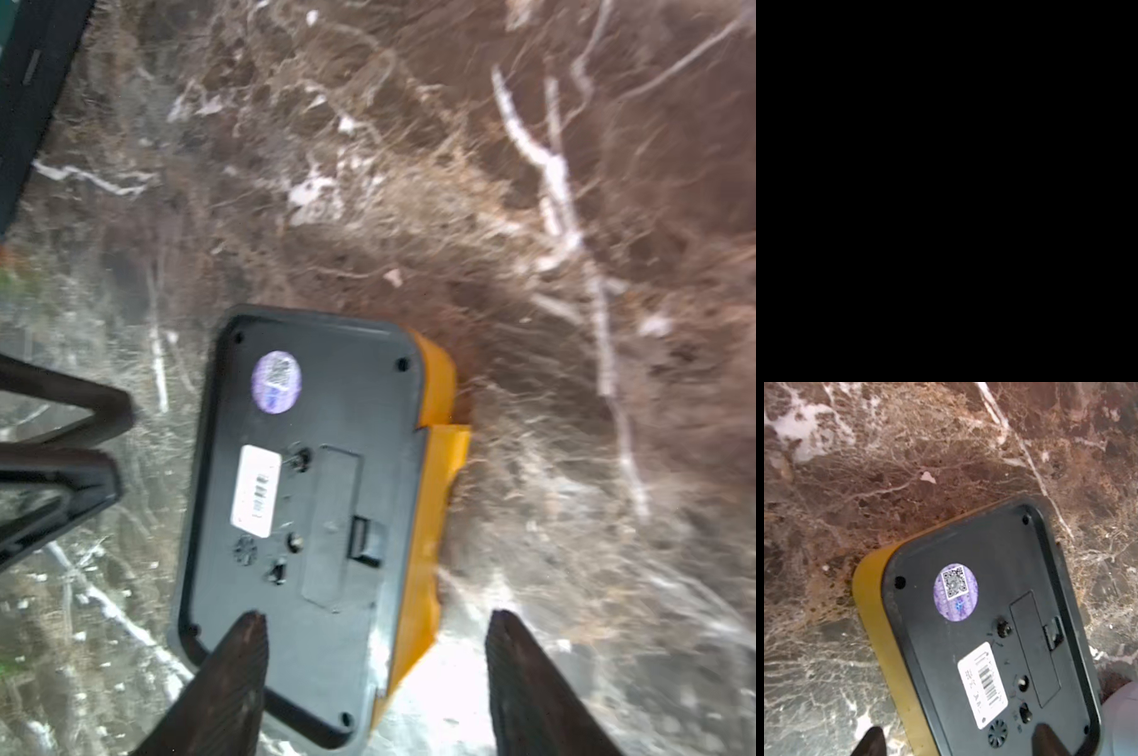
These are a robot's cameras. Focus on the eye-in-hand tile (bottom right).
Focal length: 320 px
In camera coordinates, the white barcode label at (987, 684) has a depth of 6 inches.
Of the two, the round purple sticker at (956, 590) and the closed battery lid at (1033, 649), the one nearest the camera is the round purple sticker.
